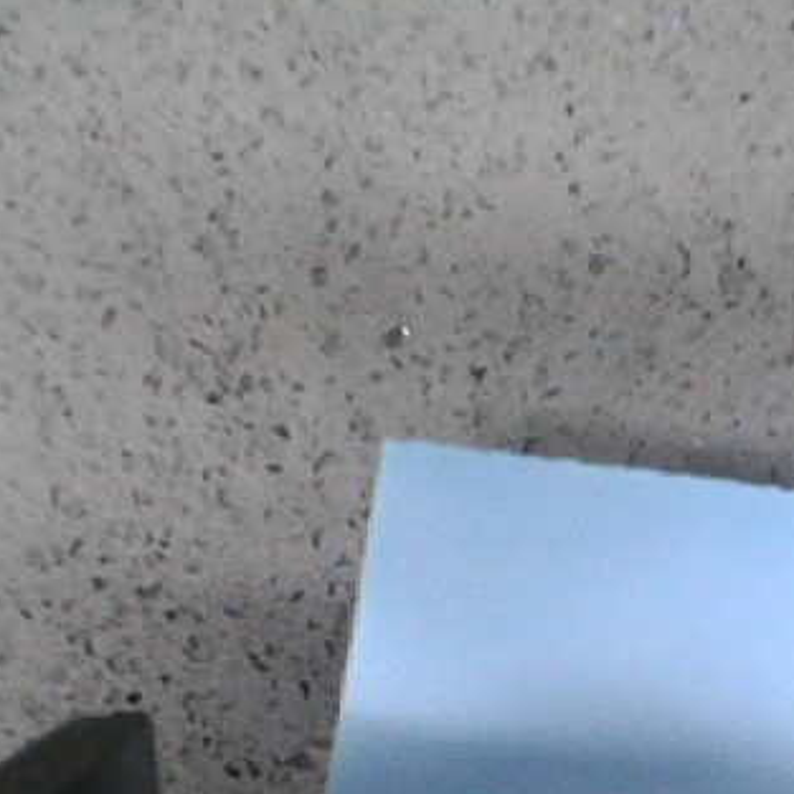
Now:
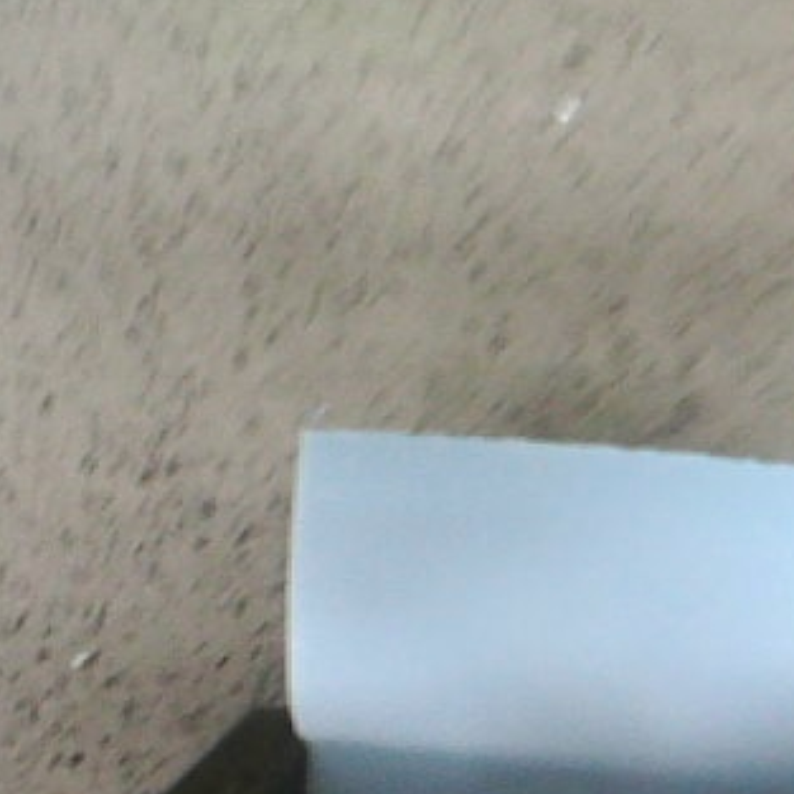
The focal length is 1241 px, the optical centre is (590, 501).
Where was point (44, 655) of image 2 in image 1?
[100, 581]
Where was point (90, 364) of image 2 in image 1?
[157, 269]
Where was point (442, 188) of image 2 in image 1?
[542, 89]
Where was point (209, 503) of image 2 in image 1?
[282, 422]
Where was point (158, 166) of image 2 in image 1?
[235, 59]
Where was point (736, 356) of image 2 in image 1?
out of view
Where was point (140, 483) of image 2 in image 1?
[209, 398]
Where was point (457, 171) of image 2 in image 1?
[559, 70]
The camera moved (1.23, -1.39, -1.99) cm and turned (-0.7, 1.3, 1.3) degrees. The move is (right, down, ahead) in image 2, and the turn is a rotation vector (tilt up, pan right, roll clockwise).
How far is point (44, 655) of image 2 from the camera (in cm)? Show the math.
In image 1: (100, 581)
Lens distortion: small
Corrected for the turn = (100, 581) rotated by (0.7, -1.3, -1.3) degrees = (69, 578)
Shift in y = 578 − 655 = -77 px
Pixels from centre = 578 − 501 = 77 px
Depth = (focal length × move down − pixels from centre × move ahead) / shift = (1241 × (-1.39) − 77 × (-1.99)) / (-77) = (-1724.99 − (-153.23)) / (-77) = -1571.76 / (-77) = 20.4 cm
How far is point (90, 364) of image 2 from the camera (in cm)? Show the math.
In image 1: (157, 269)
Lens distortion: small
Corrected for the turn = (157, 269) rotated by (0.7, -1.3, -1.3) degrees = (119, 262)
Shift in y = 262 − 364 = -102 px
Pixels from centre = 262 − 501 = -239 px
Depth = (focal length × move down − pixels from centre × move ahead) / shift = (1241 × (-1.39) − (-239) × (-1.99)) / (-102) = (-1724.99 − 475.61) / (-102) = -2200.6 / (-102) = 21.6 cm
